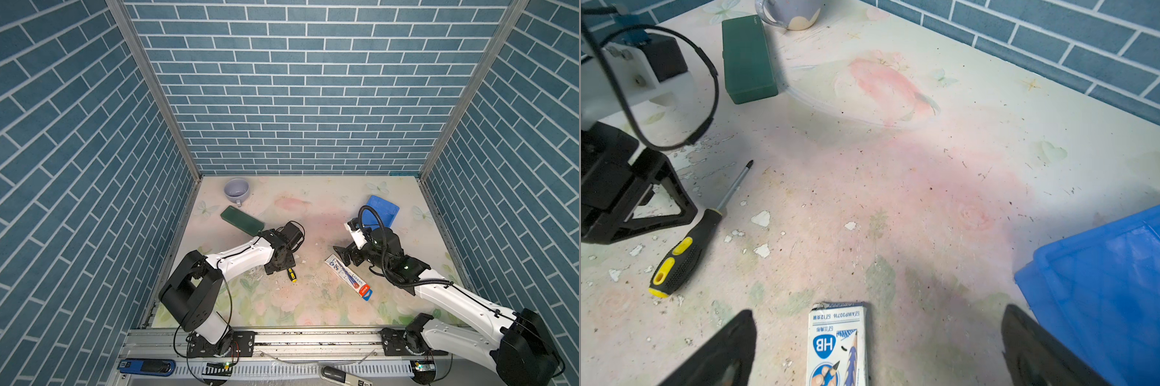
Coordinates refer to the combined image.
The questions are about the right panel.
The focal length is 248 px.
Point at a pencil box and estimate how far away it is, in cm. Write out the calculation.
Pixel: (839, 347)
Endpoints: (807, 346), (865, 346)
Size in pixels = 865 - 807 = 58 px
Actual size ~ 4.8 cm
Depth = focal length * actual size / size in pixels = 248 * 4.8 / 58 = 20.5 cm
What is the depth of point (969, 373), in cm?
20.9
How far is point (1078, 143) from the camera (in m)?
0.352
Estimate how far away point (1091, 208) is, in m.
0.299
